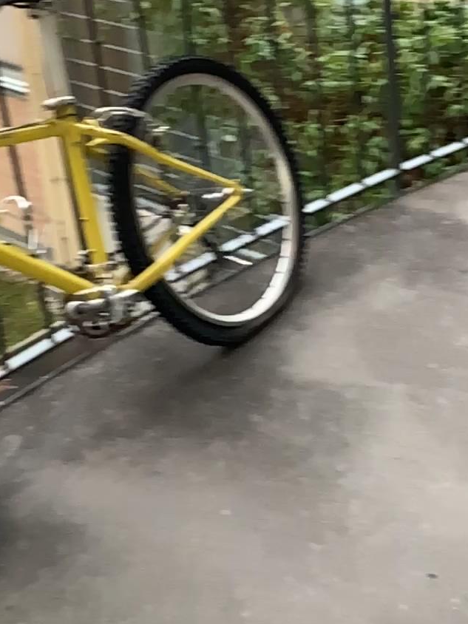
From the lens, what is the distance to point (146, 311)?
2664mm

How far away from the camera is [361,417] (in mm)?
2327

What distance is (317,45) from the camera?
2930mm

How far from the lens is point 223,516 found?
210cm

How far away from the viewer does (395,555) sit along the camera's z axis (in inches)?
78.2

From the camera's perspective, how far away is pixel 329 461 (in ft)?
7.27

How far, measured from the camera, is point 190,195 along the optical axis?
266cm

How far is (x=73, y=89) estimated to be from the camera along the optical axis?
247 centimetres

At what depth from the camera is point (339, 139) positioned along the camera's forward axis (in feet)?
10.0
